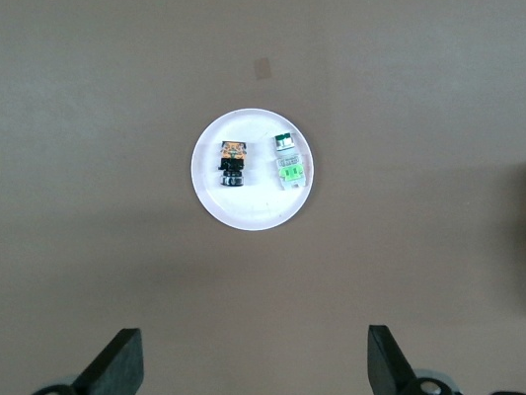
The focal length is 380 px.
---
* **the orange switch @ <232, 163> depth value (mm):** 573
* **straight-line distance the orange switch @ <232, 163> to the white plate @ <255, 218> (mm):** 96
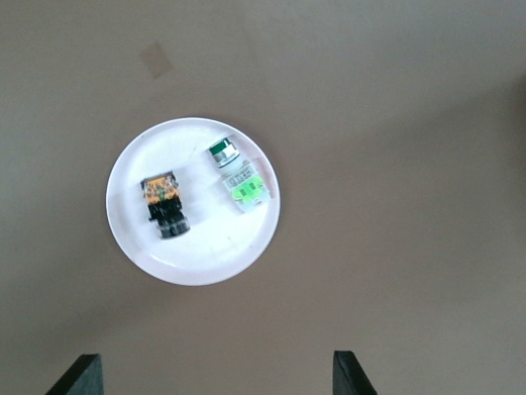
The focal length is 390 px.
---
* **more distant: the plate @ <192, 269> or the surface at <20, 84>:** plate @ <192, 269>
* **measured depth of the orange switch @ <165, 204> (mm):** 403
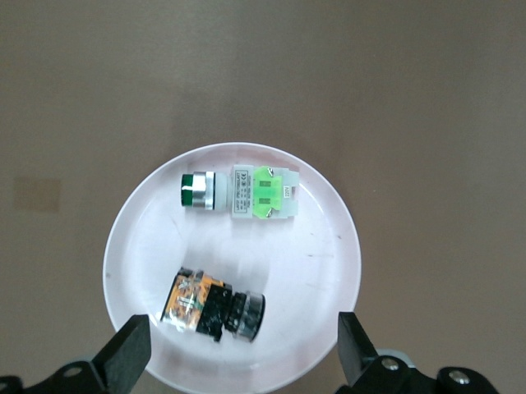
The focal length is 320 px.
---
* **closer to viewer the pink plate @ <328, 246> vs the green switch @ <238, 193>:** green switch
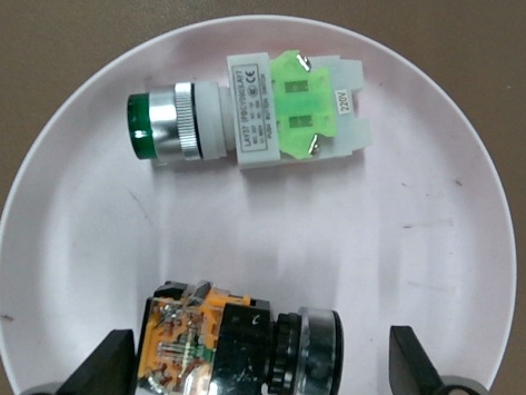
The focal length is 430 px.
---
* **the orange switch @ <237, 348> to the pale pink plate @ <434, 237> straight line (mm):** 91
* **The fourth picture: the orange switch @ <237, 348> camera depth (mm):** 144
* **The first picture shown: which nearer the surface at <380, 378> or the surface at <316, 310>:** surface at <380, 378>
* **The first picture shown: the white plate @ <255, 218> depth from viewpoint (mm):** 606
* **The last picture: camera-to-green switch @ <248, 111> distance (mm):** 143
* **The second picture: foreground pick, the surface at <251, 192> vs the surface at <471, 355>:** surface at <251, 192>
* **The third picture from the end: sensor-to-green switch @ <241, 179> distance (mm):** 406
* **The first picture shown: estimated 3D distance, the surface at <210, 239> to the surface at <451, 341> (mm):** 432
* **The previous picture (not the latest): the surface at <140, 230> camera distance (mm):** 229
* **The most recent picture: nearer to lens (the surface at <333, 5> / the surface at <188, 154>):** surface at <188, 154>
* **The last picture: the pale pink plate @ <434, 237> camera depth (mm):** 174
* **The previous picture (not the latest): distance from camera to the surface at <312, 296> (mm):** 255
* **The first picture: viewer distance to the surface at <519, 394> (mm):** 96
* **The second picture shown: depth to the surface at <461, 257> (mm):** 508
